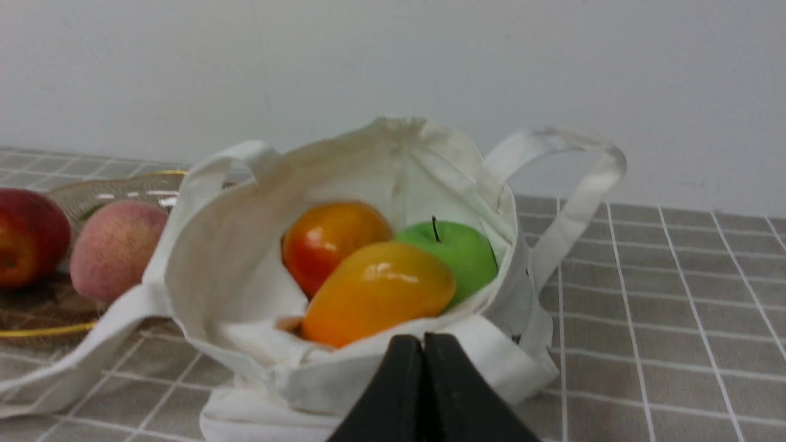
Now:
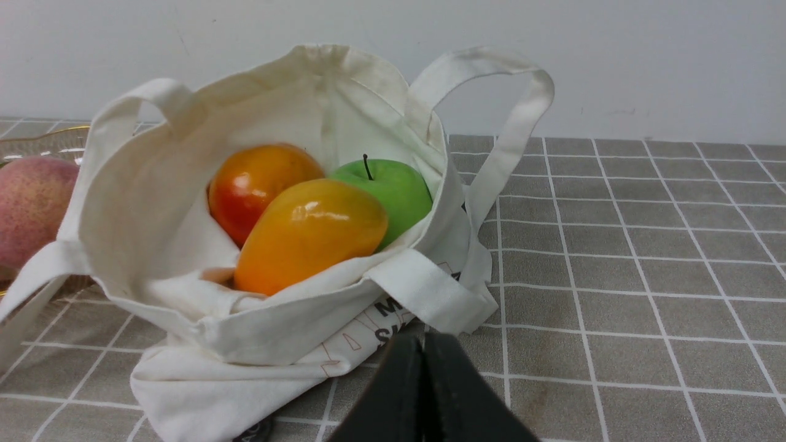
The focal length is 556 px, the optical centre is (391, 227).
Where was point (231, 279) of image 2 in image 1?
[299, 326]
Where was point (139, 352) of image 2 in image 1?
[206, 390]
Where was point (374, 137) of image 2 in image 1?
[443, 200]
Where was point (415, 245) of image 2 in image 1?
[482, 312]
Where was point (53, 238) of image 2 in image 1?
[139, 279]
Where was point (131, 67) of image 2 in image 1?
[216, 118]
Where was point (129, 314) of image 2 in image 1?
[198, 352]
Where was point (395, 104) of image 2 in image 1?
[464, 167]
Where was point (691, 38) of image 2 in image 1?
[763, 113]
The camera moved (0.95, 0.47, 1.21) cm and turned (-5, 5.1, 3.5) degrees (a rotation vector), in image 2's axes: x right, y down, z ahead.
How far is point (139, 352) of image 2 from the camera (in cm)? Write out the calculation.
Match in image 1: (206, 390)
Lens distortion: small
Corrected for the turn = (206, 390) rotated by (5, -5.1, -3.5) degrees = (163, 356)
Disparity in x = 163 - 139 = 24 px
Pixels from centre = 163 - 391 = -228 px
Depth = (focal length × move right - pixels from centre × move ahead) / disparity = (556 × 0.95 - (-228) × 1.21) / 24 = (528.2 - (-275.88)) / 24 = 804.08 / 24 = 33.5 cm
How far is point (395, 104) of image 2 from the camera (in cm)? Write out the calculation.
Match in image 1: (464, 167)
Lens distortion: small
Corrected for the turn = (464, 167) rotated by (5, -5.1, -3.5) degrees = (409, 115)
Disparity in x = 409 - 395 = 14 px
Pixels from centre = 409 - 391 = 18 px
Depth = (focal length × move right - pixels from centre × move ahead) / disparity = (556 × 0.95 - 18 × 1.21) / 14 = (528.2 - 21.78) / 14 = 506.42 / 14 = 36.2 cm
